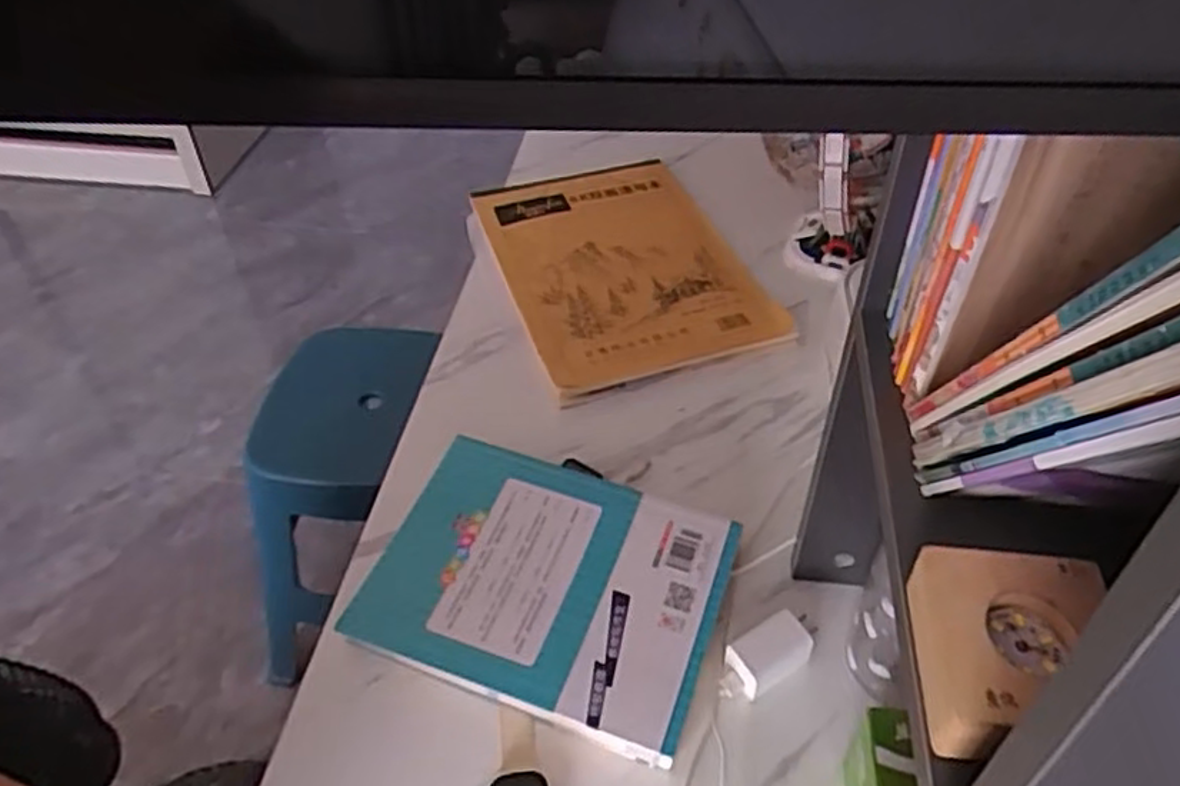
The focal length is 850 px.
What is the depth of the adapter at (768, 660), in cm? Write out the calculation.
Endpoints: (728, 680), (806, 628)
Real span ≈ 6.8 cm
Span in pixels = √((806 − 728)² + (680 − 628)²) = 94 px
Depth = focal length × real span / span in pixels = 850 × 6.8 / 94 = 61.5 cm
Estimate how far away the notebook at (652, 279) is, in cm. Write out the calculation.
Endpoints: (472, 196), (793, 335)
Real span ≈ 40.2 cm
Span in pixels = √((793 − 472)² + (335 − 196)²) = 350 px
Depth = focal length × real span / span in pixels = 850 × 40.2 / 350 = 97.6 cm
